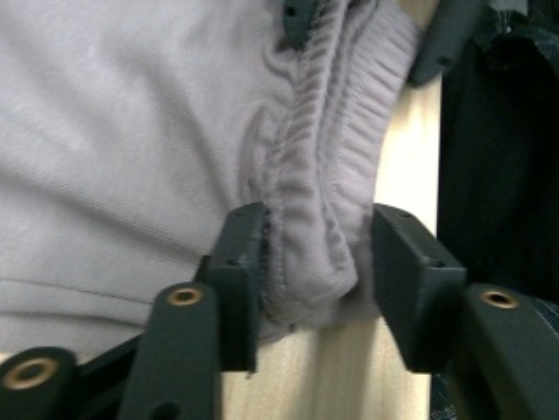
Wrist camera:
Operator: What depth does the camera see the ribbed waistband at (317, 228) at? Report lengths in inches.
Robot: 3.8 inches
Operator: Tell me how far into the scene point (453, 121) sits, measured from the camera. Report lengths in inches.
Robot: 9.5 inches
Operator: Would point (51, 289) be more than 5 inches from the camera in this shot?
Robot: No
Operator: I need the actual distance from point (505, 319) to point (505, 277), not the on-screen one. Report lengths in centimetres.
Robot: 16.8 centimetres
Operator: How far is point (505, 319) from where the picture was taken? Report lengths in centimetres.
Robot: 6.2 centimetres
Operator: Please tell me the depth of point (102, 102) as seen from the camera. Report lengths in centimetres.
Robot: 12.4 centimetres
